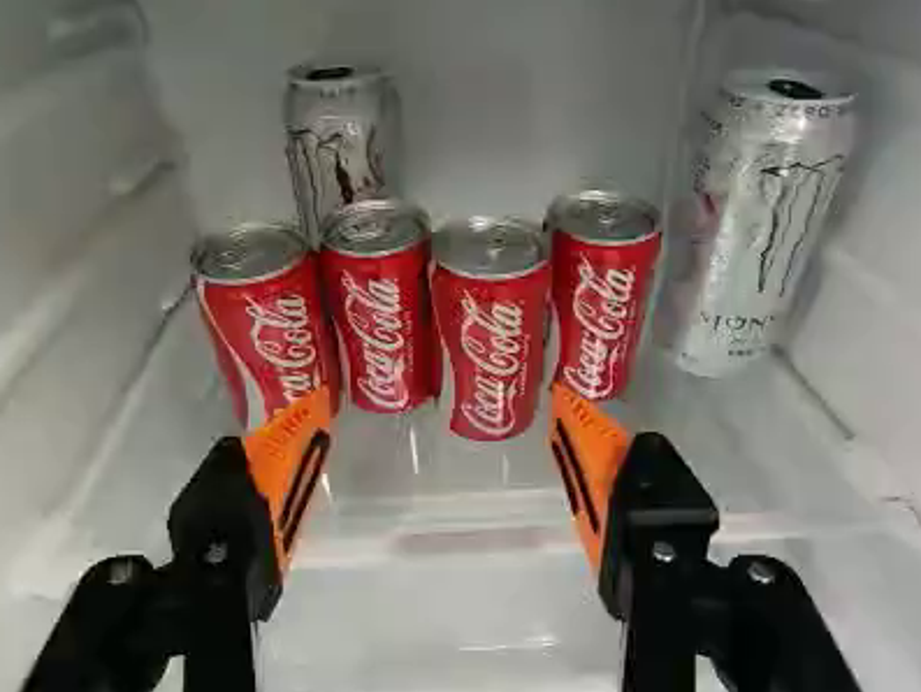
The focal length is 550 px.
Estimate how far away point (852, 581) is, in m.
0.28
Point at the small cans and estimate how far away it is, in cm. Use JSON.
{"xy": [495, 337], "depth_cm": 24.2}
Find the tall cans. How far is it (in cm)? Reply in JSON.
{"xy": [764, 233], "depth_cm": 25.4}
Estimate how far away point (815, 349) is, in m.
0.30
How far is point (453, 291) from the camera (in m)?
0.24
